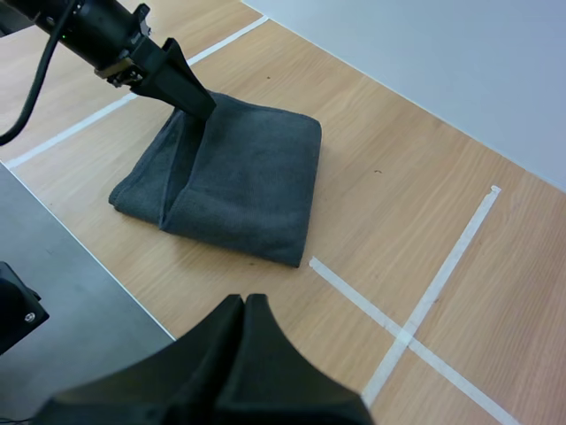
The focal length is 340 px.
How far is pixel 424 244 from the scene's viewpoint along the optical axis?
38.4cm

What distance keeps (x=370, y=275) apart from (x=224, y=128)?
0.225 metres

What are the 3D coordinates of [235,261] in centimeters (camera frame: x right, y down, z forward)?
(-5.3, 4.8, 35.3)

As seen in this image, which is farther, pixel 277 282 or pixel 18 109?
pixel 18 109

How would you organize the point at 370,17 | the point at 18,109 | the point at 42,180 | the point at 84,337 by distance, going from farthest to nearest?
the point at 84,337 → the point at 370,17 → the point at 18,109 → the point at 42,180

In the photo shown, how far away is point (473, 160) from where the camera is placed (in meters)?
0.457

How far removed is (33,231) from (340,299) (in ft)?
3.570

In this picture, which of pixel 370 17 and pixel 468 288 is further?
pixel 370 17

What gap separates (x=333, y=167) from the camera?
42.8cm

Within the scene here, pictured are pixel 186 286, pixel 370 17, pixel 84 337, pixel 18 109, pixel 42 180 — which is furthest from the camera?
pixel 84 337

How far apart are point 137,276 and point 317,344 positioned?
0.186m

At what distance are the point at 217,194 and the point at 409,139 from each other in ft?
0.916

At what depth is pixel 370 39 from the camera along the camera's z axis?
49.4 centimetres

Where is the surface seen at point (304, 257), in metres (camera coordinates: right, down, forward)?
(0.019, 0.044, 0.363)

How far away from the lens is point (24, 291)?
32.1 cm

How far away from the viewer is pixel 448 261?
0.376 meters

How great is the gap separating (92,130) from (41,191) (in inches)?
3.84

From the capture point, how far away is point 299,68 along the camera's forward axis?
51.9 cm

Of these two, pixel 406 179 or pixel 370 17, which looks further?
pixel 370 17

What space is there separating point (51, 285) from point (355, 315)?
983 mm

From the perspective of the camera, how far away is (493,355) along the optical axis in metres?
0.329

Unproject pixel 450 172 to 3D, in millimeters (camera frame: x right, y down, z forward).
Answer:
(212, -56, 442)

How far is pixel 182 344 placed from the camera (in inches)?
3.12
